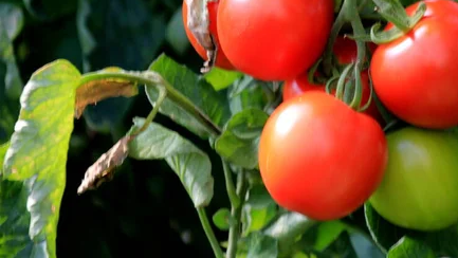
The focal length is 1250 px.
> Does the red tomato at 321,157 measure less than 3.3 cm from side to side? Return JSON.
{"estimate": false}
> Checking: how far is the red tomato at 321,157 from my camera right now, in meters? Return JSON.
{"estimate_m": 0.619}
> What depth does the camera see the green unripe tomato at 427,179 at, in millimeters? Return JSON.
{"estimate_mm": 653}
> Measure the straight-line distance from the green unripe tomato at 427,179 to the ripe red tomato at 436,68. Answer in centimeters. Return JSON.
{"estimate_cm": 6.4}
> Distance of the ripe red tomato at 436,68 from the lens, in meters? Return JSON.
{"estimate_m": 0.628}
